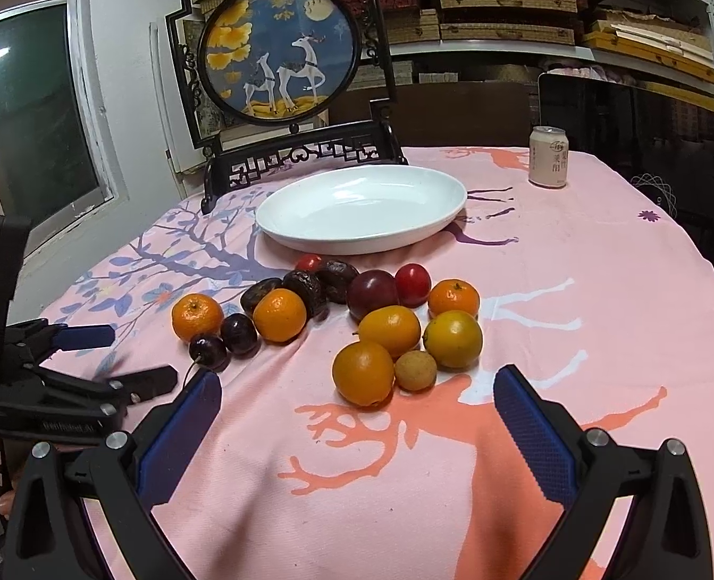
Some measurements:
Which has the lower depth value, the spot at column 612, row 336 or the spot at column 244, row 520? The spot at column 244, row 520.
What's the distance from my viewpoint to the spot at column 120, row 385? 131 mm.
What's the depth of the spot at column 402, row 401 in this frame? 188 mm.
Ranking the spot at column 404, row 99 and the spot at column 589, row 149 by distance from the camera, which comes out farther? The spot at column 404, row 99.
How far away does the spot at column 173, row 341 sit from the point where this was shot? 260 mm.
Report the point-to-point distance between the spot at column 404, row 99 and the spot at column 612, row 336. 1220 mm.
